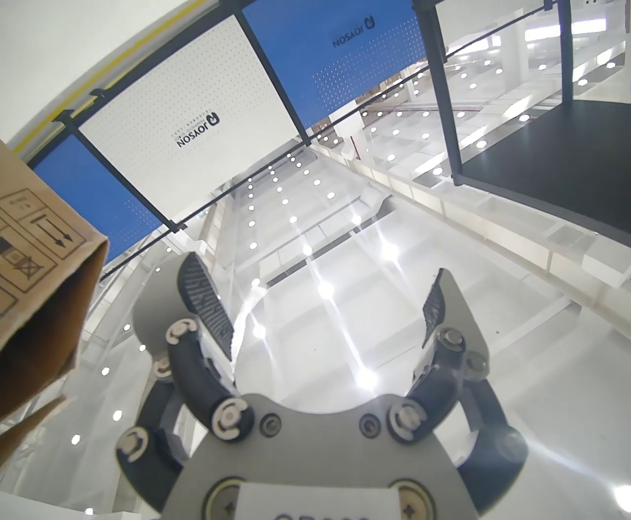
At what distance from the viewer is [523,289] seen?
5.85m

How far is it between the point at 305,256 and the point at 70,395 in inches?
384.84

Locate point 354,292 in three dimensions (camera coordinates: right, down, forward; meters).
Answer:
(1.151, 1.173, 8.394)

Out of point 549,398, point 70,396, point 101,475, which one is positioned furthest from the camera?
point 70,396

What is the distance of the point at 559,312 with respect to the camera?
203.91 inches

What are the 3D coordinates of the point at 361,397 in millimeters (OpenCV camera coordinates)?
(1081, 3827, 6450)

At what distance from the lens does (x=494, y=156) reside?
19.82 inches

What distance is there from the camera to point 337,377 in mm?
7005

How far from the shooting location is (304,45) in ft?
5.45

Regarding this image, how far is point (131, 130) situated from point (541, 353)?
7728 mm

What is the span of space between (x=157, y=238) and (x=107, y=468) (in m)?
7.91

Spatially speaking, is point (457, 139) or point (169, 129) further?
point (169, 129)

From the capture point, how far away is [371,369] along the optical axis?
22.104 feet

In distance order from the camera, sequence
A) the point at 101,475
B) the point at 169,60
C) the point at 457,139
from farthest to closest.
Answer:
the point at 101,475
the point at 169,60
the point at 457,139

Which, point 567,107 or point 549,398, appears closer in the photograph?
point 567,107

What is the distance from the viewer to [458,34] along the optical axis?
1805 mm

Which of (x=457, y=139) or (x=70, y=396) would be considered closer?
(x=457, y=139)

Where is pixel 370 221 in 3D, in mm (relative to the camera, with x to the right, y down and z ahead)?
(2040, -1604, 9816)

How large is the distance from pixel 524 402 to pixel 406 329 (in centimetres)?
307.9

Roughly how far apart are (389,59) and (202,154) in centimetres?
171.8

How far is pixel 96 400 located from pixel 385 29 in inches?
450.85

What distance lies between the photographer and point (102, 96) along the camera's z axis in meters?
1.56

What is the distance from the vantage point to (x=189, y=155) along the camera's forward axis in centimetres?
191.2
